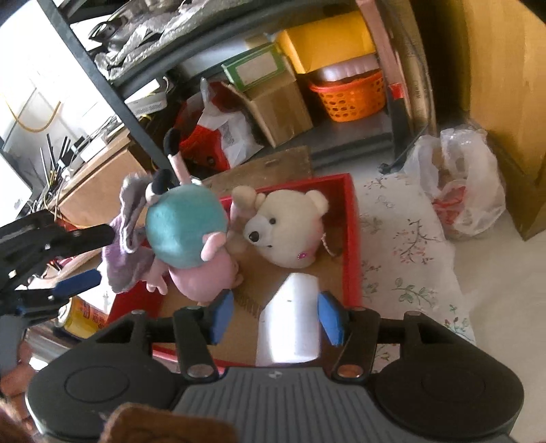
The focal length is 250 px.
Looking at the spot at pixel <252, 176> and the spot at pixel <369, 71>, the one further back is the spot at pixel <369, 71>.
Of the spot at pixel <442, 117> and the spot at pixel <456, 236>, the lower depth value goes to the spot at pixel <456, 236>.
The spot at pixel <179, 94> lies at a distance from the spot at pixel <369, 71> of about 55 centimeters.
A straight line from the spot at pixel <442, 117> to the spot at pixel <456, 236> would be 35 centimeters long.
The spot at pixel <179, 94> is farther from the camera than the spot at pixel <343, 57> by 22 centimeters.
